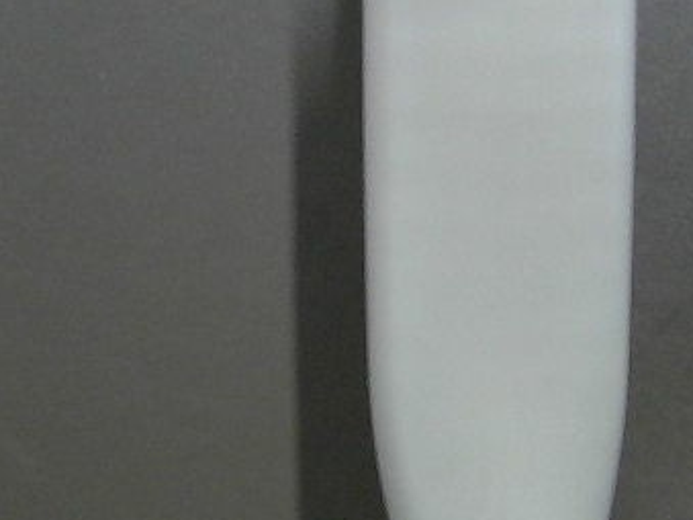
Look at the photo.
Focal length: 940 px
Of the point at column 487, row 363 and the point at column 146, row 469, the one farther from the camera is the point at column 146, row 469.
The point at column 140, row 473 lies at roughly 0.208 m from the camera.
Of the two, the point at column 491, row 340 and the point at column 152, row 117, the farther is the point at column 152, row 117.
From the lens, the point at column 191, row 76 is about 0.206 m away.
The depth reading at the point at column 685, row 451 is 0.195 m.
